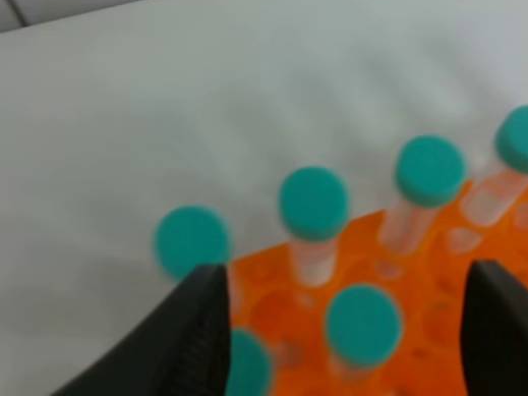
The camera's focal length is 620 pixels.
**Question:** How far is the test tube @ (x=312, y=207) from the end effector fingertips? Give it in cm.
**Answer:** roughly 6 cm

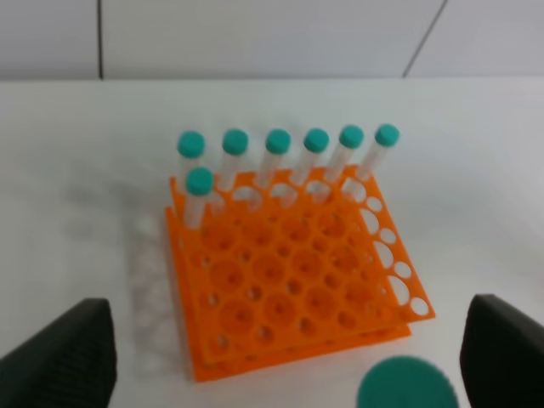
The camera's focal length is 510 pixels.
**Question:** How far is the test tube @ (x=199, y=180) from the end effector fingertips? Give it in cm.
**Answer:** roughly 28 cm

